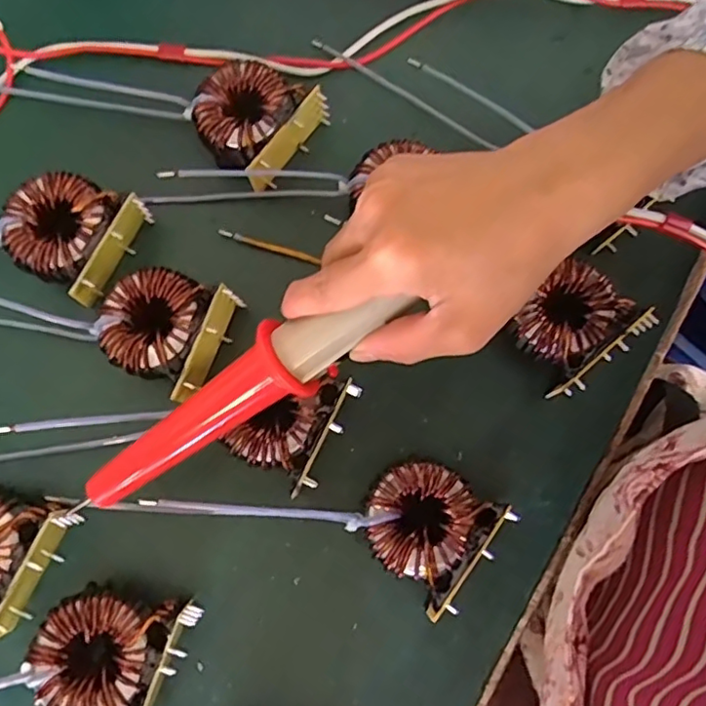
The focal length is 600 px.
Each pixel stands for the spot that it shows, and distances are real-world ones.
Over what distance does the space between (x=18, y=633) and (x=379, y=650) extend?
218 millimetres

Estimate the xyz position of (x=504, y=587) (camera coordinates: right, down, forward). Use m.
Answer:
(0.093, 0.144, 0.367)

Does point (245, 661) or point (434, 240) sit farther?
point (245, 661)

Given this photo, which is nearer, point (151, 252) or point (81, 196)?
point (81, 196)

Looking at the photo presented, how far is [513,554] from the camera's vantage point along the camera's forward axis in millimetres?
372

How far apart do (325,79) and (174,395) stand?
0.255 metres

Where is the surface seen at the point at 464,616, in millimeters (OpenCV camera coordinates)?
(68, 160, 364)

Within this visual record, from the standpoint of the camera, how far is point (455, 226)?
0.223 meters

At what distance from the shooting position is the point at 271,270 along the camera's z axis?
0.436 m

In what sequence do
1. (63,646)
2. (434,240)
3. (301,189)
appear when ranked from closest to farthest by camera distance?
(434,240) → (63,646) → (301,189)

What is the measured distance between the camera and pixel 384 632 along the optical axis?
1.181 feet

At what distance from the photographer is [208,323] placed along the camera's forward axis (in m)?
0.365

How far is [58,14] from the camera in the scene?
486 mm

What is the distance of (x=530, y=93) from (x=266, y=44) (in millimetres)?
225

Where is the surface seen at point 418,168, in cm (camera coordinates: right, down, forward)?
(2.7, -7.5, 24.1)

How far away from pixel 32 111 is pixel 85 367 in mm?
202

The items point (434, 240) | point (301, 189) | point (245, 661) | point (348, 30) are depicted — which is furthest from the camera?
point (348, 30)

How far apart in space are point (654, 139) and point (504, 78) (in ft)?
0.780

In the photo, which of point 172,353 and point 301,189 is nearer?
point 172,353

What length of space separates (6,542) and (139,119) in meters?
0.298

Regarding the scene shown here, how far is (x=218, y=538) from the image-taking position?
37.6 centimetres

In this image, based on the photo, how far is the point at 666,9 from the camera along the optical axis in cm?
44.3

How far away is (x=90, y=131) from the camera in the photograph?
17.52 inches
